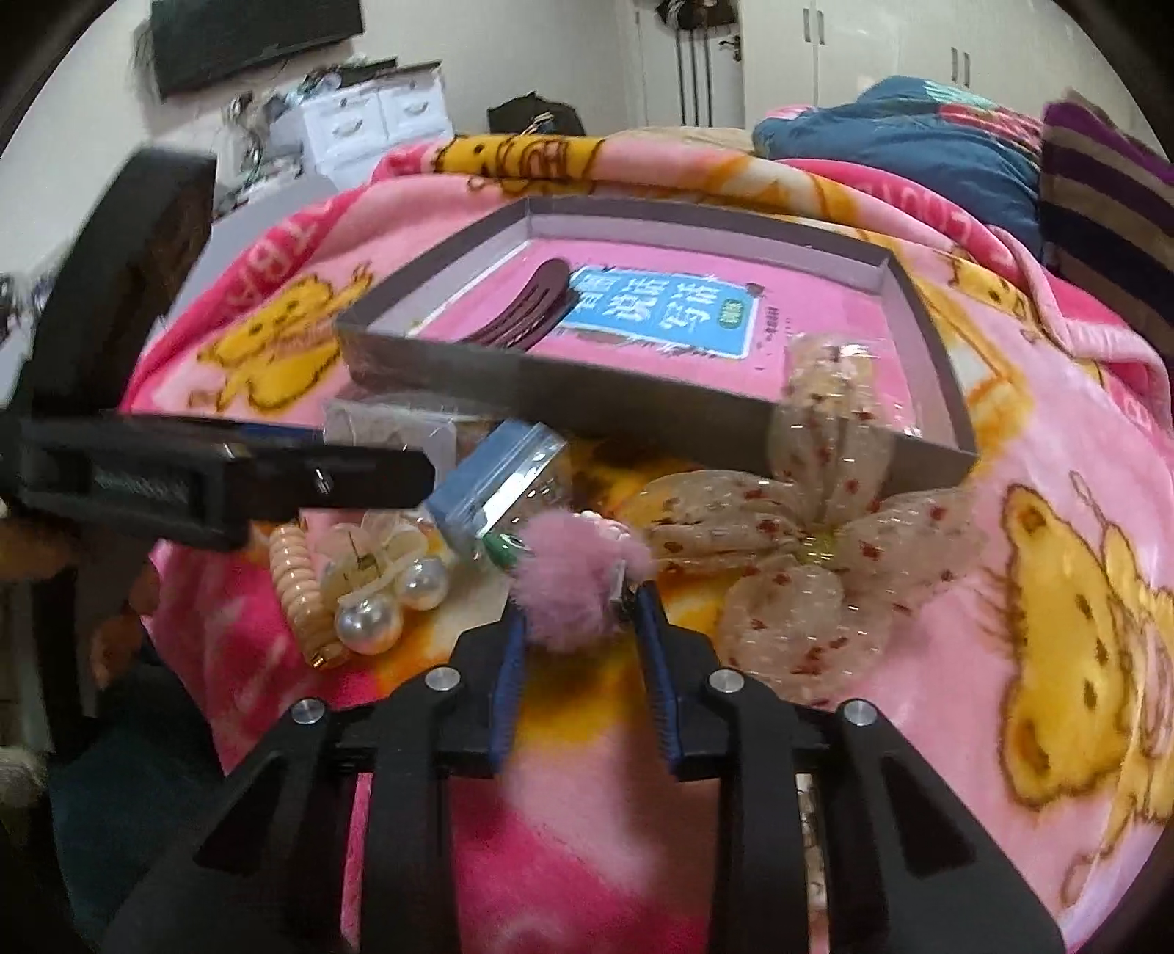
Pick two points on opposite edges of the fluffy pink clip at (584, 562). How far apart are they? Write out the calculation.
Real size ≈ 3.8 cm
Edges: (569, 651), (593, 513)
Apparent size = √((593 − 569)² + (651 − 513)²) = 140 px
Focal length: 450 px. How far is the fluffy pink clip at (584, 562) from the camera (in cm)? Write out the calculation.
Distance = focal length × real size / apparent size = 450 × 3.8 / 140 = 12.2 cm
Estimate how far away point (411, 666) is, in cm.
12.8
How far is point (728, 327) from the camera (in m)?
0.227
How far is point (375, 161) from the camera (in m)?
1.017
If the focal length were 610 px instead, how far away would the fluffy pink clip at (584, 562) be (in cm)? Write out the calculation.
Distance = focal length × real size / apparent size = 610 × 3.8 / 140 = 16.6 cm
